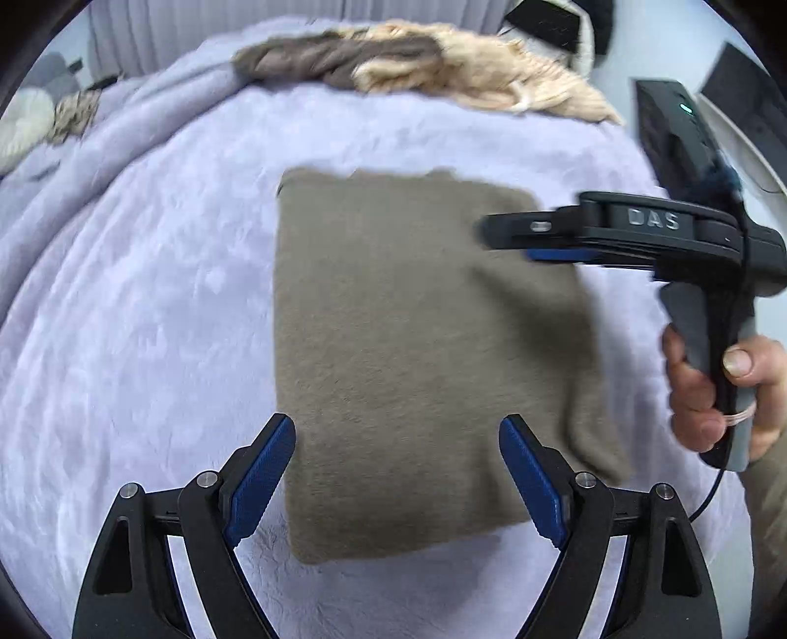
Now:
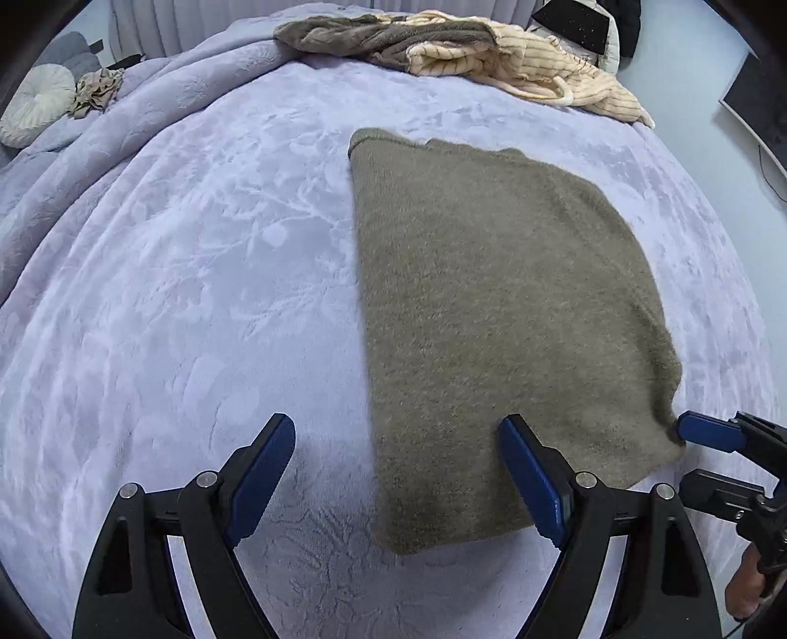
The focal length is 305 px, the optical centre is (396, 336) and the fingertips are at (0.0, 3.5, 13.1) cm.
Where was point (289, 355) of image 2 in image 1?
[225, 391]
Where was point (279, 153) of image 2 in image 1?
[221, 194]
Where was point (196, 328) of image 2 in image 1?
[154, 366]
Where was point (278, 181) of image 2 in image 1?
[219, 224]
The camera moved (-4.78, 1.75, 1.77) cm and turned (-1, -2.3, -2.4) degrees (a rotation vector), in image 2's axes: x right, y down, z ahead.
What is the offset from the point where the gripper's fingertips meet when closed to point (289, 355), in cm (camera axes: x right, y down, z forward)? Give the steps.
In image 1: (225, 391)
Lens distortion: too large to triangulate
Depth ≈ 16.6 cm
Right of the camera ≈ -6.1 cm
Down from the camera ≈ 1.1 cm
From the fingertips = (right, down, depth) − fingertips = (-6.1, 1.1, 16.6) − (0.0, 3.5, 13.1) = (-6.1, -2.4, 3.5) cm
Would the fingertips close on that exact spot? no
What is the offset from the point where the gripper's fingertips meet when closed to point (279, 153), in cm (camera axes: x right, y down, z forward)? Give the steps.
In image 1: (221, 194)
Lens distortion: too large to triangulate
Depth ≈ 22.6 cm
Right of the camera ≈ -10.7 cm
Down from the camera ≈ -16.7 cm
From the fingertips = (right, down, depth) − fingertips = (-10.7, -16.7, 22.6) − (0.0, 3.5, 13.1) = (-10.7, -20.2, 9.5) cm
Would the fingertips close on that exact spot? no
